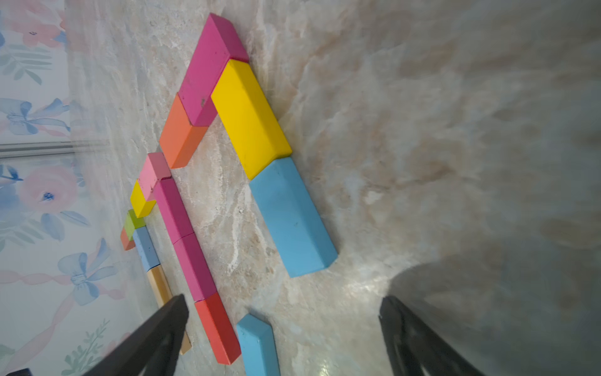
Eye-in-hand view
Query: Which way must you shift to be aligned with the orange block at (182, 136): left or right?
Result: Left.
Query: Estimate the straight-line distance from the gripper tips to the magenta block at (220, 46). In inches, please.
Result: About 5.3 in.
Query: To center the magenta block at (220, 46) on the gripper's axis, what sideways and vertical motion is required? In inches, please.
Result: 1.6 in to the left, 4.0 in up.
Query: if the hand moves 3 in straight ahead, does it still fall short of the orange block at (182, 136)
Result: Yep.
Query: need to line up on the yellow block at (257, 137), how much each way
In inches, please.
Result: 0.7 in to the left, 2.3 in up.
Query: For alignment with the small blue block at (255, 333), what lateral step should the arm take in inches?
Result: 1.0 in to the left.
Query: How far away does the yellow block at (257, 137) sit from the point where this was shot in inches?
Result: About 4.6 in.
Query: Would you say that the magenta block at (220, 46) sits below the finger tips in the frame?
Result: Nope.
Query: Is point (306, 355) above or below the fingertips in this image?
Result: Below.
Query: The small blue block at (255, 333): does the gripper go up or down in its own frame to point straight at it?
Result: Down.
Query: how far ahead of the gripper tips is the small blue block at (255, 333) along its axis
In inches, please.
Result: About 1.4 in.
